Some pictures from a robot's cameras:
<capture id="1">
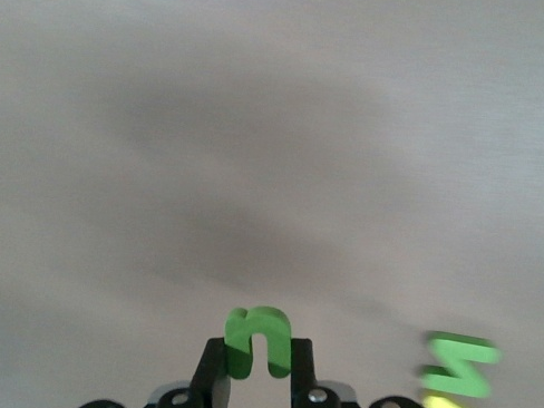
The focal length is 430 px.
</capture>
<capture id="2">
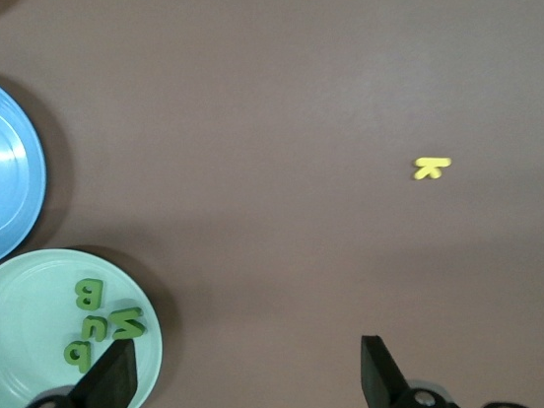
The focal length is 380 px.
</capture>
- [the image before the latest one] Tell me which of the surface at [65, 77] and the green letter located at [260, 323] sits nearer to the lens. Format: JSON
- {"result": "green letter located at [260, 323]"}
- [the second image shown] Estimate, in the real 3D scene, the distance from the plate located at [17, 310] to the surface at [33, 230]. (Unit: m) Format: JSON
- {"result_m": 0.086}
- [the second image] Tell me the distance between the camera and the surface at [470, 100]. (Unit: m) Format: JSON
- {"result_m": 0.384}
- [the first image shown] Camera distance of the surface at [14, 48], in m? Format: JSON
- {"result_m": 0.227}
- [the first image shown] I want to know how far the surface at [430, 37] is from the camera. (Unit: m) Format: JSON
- {"result_m": 0.194}
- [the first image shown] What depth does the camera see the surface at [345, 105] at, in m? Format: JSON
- {"result_m": 0.206}
